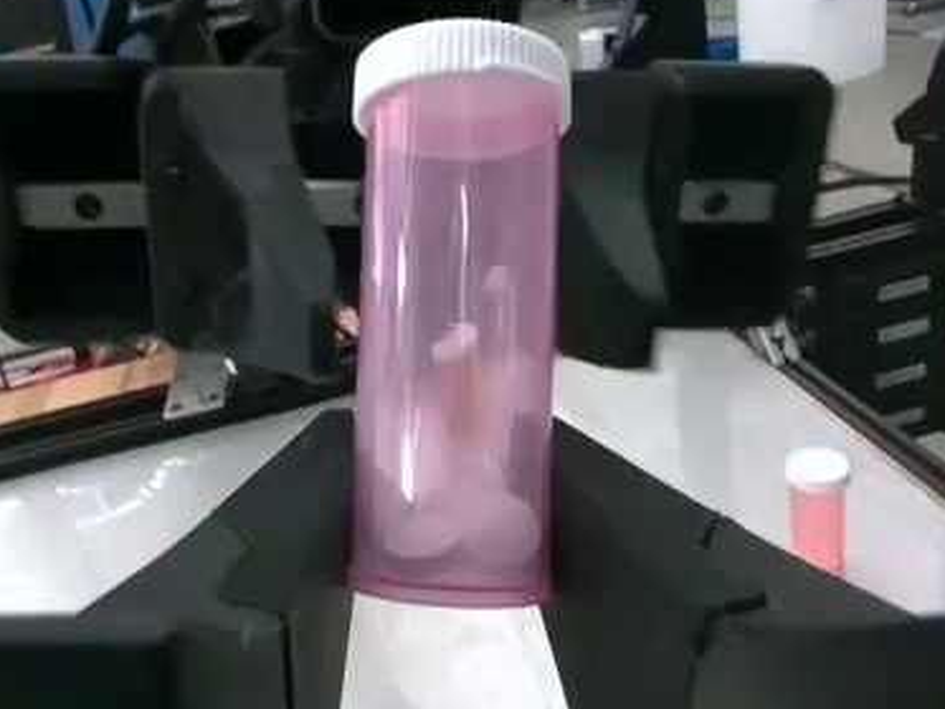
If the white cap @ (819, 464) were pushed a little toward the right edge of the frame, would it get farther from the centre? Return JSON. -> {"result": "yes"}
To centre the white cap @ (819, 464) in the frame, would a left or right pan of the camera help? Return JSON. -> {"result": "right"}
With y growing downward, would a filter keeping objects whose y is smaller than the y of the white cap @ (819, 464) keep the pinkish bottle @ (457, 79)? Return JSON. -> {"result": "yes"}
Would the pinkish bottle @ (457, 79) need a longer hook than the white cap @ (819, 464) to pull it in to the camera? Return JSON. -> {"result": "no"}
